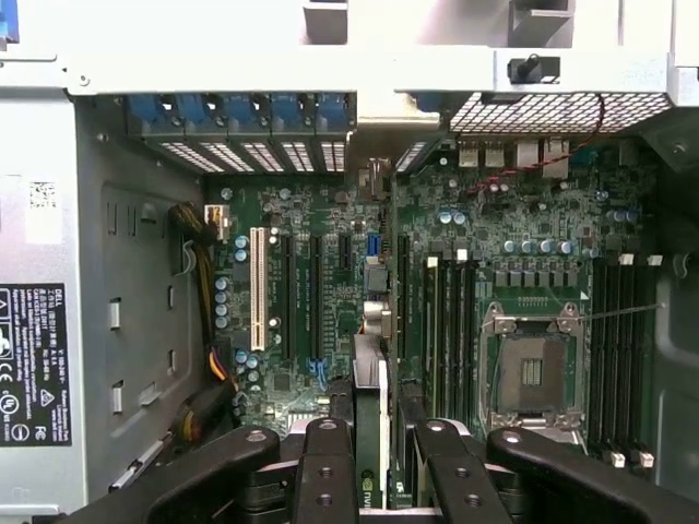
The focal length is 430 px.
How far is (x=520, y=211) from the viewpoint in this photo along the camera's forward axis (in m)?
0.311

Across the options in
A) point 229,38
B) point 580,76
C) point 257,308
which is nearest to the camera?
point 580,76

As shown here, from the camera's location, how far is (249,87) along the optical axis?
0.159 metres

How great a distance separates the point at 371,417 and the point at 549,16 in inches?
11.59

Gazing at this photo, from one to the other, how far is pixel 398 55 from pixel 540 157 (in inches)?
6.57

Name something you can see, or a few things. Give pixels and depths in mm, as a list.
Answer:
- gpu [371, 419]: 131 mm

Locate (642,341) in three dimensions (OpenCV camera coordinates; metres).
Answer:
(0.217, 0.054, 0.313)

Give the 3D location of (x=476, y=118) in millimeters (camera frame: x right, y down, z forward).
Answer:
(72, -84, 240)

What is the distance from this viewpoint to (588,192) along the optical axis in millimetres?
311

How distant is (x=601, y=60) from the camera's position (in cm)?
15.9

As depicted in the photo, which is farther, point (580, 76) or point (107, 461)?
point (107, 461)

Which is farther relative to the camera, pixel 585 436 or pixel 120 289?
pixel 585 436

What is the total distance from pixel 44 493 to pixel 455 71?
0.754ft

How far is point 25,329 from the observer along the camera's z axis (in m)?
0.166

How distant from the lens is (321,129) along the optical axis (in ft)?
0.657

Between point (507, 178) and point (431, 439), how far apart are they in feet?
0.807

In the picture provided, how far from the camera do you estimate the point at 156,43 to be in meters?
0.319

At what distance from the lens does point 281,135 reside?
202 millimetres
